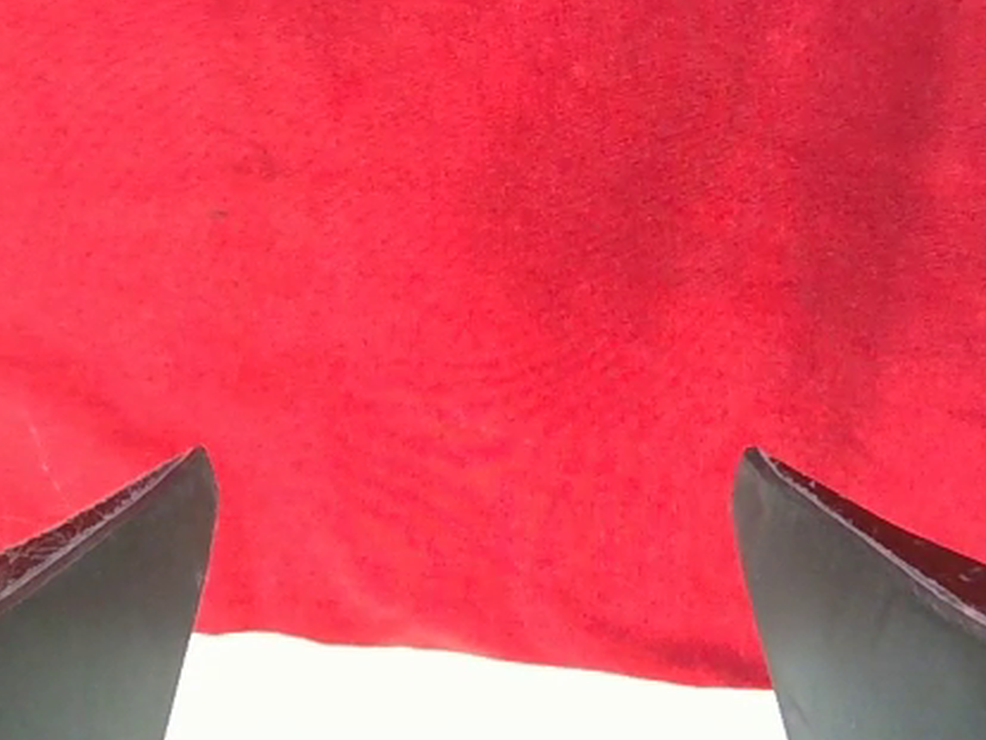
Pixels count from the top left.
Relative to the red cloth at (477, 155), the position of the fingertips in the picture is lower.
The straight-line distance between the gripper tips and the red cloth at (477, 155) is 3.1 in.
